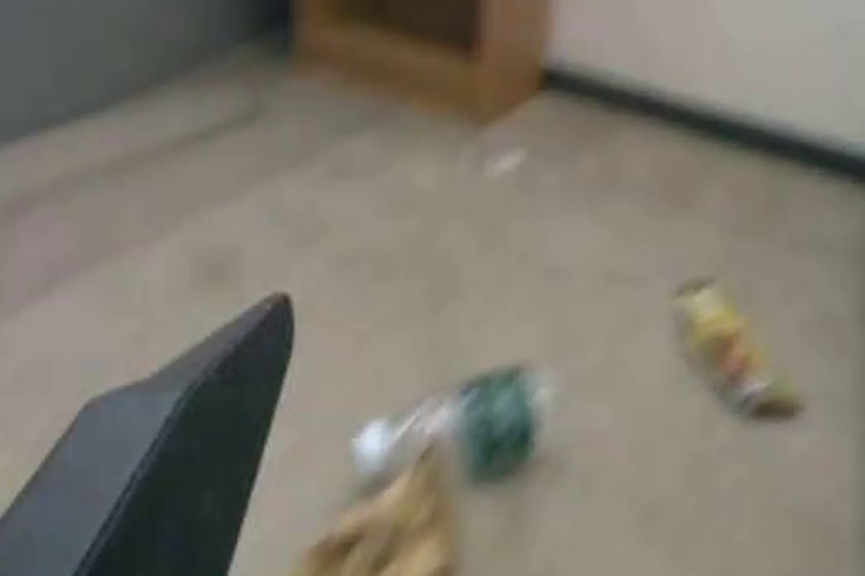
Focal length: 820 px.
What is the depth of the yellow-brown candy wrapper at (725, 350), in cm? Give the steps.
Actual size ≈ 18.9 cm
Edge pixels: (682, 288), (773, 419)
Apparent size = √((773 - 682)² + (419 - 288)²) = 160 px
Depth = focal length × actual size / apparent size = 820 × 18.9 / 160 = 96.9 cm
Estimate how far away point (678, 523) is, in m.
0.696
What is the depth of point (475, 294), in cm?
97.1
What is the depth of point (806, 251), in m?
1.267
